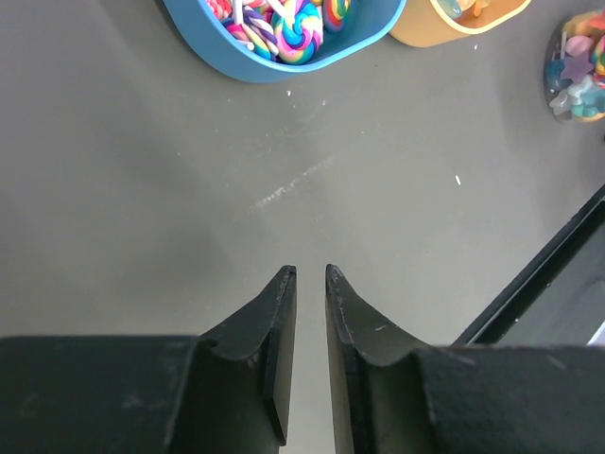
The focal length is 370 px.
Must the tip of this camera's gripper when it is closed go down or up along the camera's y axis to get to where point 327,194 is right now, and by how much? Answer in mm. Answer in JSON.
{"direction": "up", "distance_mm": 38}

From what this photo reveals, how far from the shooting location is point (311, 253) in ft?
0.693

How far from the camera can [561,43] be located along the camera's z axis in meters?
0.286

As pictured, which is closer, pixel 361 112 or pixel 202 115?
pixel 202 115

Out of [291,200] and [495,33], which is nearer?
[291,200]

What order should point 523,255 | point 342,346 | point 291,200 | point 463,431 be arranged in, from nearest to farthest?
1. point 463,431
2. point 342,346
3. point 291,200
4. point 523,255

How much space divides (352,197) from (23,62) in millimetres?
161

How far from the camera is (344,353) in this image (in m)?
0.067

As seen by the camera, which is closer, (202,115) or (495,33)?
(202,115)

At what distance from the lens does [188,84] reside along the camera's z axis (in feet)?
0.532

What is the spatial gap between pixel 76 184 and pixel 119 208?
0.73 inches

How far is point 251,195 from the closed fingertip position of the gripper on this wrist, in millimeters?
59

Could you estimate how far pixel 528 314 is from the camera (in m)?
0.343

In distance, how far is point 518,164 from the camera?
0.299 meters

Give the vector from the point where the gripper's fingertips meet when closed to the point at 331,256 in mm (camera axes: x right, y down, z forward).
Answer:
(13, -2, 70)

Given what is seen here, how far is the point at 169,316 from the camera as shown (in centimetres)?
17.7

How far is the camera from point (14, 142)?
0.443 feet

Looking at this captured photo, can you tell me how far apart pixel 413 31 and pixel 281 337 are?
17.8cm

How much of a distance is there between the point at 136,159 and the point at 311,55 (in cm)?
9.0

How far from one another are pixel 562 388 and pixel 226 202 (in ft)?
0.538

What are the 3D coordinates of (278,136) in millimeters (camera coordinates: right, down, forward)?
(-15, -46, 188)

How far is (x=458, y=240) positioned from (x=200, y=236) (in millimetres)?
191

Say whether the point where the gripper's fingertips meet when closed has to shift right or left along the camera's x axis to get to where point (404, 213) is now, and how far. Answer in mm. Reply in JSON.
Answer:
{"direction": "right", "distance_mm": 63}

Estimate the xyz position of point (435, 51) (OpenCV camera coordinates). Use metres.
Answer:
(0.081, -0.111, 0.232)

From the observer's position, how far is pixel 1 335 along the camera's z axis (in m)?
0.144

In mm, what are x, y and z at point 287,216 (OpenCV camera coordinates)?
(-10, -6, 199)

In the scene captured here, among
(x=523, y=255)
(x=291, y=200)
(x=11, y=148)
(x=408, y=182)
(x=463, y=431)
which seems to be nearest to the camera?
(x=463, y=431)
